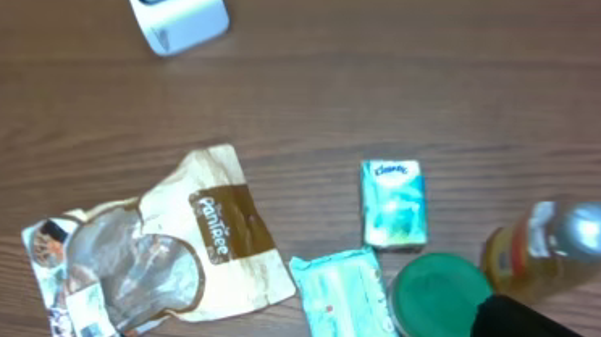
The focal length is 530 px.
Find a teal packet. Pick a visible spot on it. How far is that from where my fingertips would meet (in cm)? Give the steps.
Where the fingertips would meet: pixel (221, 320), depth ≈ 9.5 cm
Teal packet: pixel (391, 178), depth ≈ 45.6 cm
Ahead = object depth - fingertip depth = 45.6 - 9.5 = 36.1 cm
Right of the fingertips ≈ 14.7 cm
Down from the fingertips ≈ 0.9 cm
Straight-line distance = sqrt(ahead^2 + right^2 + down^2) = sqrt(36.1^2 + 14.7^2 + 0.9^2) = 39.0 cm
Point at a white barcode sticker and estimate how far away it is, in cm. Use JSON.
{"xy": [86, 302], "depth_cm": 46.9}
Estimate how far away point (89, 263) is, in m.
0.479
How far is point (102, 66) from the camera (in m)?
0.596
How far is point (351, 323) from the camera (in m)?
0.420
